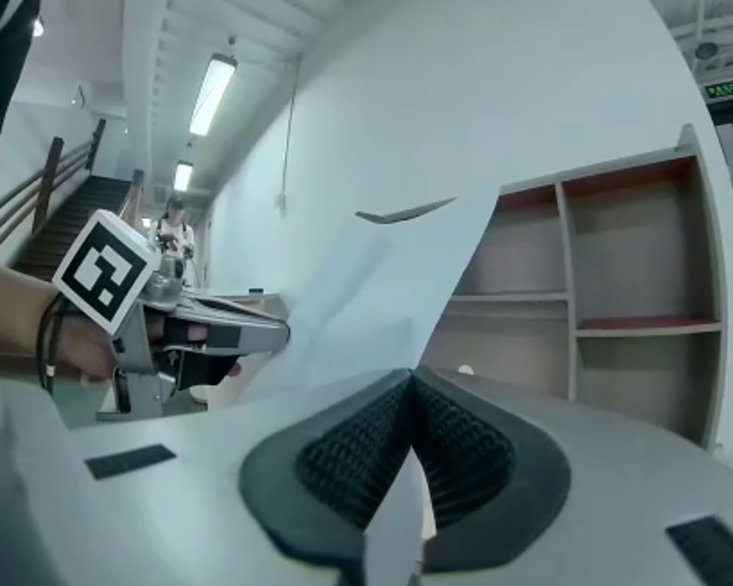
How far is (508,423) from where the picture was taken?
68mm

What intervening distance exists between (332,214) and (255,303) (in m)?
0.558

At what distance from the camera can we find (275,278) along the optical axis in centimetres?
182.4

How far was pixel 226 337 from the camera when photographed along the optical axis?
0.225m

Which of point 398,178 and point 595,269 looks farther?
point 398,178

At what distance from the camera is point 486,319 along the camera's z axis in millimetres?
651

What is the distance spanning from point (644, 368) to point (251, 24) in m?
2.673

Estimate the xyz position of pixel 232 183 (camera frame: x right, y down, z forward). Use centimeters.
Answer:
(-173.3, -129.7, 312.1)

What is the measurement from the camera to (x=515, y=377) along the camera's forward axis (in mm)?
601

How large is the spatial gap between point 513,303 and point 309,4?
214.2cm

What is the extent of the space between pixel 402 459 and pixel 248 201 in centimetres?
275.1

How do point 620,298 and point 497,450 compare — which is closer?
point 497,450

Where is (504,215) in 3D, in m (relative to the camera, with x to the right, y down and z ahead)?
(0.339, -0.183, 0.590)

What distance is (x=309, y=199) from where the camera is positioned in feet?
4.679

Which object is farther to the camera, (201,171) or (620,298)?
(201,171)

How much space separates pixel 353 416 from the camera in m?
0.083

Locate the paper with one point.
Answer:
(393,291)

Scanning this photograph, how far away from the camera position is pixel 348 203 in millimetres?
1131
